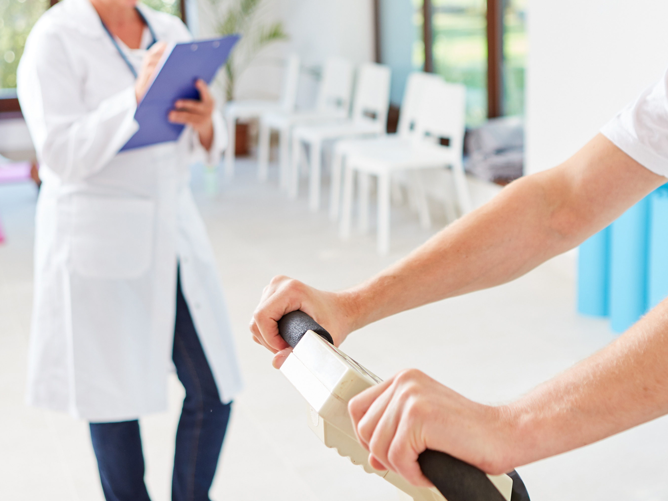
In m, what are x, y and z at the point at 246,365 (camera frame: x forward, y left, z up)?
(4.01, 0.30, -0.40)

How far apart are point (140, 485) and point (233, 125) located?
19.0 ft

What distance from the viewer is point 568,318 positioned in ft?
14.3

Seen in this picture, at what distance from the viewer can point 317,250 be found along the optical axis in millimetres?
5646

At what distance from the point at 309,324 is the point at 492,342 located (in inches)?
117

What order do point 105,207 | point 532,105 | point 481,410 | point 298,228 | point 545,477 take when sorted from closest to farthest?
point 481,410 < point 105,207 < point 545,477 < point 532,105 < point 298,228

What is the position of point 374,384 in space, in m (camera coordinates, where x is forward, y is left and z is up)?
(1.03, -0.04, -0.12)

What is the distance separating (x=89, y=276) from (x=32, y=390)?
0.31 meters

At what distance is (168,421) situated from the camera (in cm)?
355

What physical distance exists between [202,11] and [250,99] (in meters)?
0.79

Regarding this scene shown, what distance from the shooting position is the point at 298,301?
128 cm

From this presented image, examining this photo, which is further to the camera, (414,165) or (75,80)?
(414,165)

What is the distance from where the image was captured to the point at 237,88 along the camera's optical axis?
30.3ft

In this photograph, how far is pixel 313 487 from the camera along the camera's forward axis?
3.01 meters

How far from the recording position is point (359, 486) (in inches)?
118

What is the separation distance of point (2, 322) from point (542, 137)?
2.47 m

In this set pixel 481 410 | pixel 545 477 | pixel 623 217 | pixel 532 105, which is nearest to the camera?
pixel 481 410

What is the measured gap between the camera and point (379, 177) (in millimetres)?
5833

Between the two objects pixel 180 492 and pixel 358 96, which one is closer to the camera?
pixel 180 492

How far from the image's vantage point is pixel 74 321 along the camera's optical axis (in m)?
2.51

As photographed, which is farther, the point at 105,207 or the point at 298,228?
the point at 298,228

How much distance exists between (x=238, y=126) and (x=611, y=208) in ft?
23.9

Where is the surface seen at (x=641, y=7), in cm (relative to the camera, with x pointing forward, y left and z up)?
(423, -117, 93)
